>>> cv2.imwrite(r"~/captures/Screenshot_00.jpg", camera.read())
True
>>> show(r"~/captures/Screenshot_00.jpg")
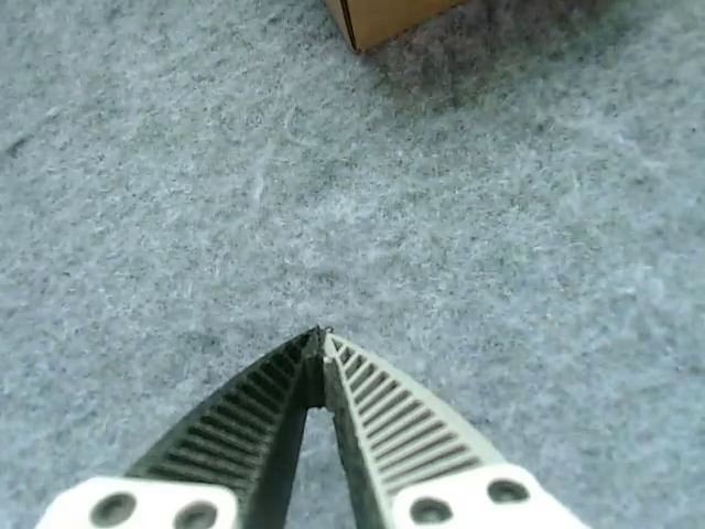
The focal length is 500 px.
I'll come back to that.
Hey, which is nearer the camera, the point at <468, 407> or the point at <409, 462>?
The point at <409, 462>.
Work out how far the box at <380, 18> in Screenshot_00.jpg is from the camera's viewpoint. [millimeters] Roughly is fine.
148 mm.
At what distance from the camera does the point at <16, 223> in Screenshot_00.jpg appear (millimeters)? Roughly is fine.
166 mm.
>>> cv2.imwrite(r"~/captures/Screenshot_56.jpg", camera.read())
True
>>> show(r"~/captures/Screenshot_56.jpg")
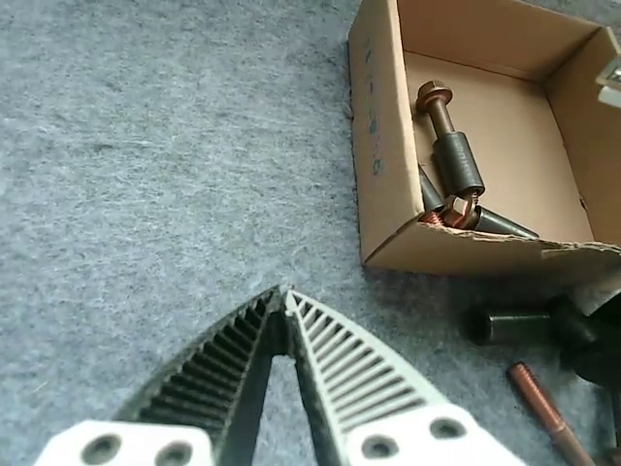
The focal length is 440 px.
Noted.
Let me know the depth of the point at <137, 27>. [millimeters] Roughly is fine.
228 mm.
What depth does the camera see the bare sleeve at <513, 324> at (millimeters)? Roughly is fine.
192 mm.
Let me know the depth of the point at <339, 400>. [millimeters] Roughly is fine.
88 mm.
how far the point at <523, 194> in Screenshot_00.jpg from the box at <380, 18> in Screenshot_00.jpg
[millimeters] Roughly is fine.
67 mm.
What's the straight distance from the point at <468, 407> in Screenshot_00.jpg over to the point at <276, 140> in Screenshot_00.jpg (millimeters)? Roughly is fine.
98 mm.
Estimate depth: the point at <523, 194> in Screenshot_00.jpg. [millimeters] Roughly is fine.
143 mm.
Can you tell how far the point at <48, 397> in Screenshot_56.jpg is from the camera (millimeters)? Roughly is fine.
147 mm.
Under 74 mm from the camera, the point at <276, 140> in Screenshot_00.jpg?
No.
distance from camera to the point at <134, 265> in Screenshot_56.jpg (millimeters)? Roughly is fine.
174 mm.
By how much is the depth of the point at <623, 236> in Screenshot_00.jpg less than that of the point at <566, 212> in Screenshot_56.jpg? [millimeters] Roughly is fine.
115 mm.
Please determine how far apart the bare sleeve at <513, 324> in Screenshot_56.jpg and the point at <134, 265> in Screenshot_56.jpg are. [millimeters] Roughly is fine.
162 mm.
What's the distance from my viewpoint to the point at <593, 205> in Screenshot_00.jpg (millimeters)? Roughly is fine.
140 mm.
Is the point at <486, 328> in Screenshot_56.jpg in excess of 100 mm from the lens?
Yes.
